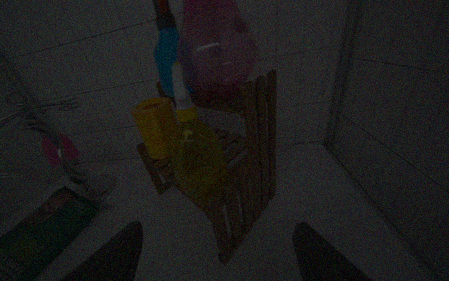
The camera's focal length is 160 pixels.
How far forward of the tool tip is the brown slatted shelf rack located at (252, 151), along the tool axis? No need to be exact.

approximately 19 centimetres

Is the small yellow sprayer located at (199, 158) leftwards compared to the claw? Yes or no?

yes

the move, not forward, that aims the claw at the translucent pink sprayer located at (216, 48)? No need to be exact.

left: 0 centimetres, then up: 10 centimetres

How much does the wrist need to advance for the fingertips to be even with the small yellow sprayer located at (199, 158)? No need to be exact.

approximately 14 centimetres

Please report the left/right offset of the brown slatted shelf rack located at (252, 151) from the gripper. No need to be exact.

right: 6 centimetres

